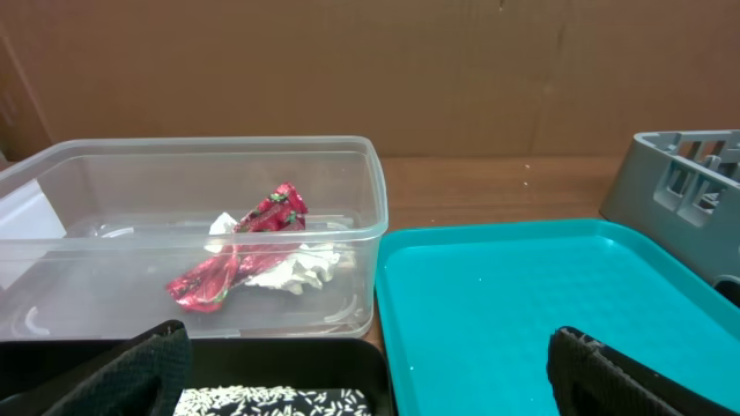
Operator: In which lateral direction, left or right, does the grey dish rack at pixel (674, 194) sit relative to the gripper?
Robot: The answer is right.
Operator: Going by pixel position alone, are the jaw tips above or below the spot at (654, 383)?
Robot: The jaw tips appear above the spot at (654, 383) in the picture.
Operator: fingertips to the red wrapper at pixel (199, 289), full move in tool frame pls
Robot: It's 12.4 cm to the left, 10.0 cm down and 14.7 cm forward.
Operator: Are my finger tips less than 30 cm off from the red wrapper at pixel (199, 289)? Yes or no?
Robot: yes
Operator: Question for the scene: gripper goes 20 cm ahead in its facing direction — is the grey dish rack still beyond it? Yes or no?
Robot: yes
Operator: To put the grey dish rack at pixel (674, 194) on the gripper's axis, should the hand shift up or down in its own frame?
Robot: Move down.
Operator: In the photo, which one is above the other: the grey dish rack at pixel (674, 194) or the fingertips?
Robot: The grey dish rack at pixel (674, 194) appears above the fingertips in the photo.
